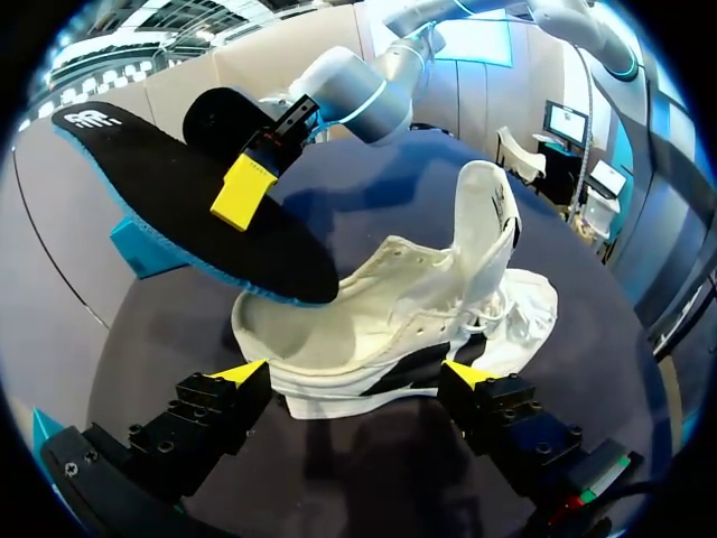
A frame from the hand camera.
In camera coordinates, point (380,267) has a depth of 16 cm.
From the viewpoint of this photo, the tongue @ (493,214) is 11 cm away.
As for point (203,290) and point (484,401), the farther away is point (203,290).
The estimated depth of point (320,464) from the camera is 15 cm.
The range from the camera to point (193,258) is 7 cm.
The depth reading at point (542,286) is 17 cm.
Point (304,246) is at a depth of 14 cm.
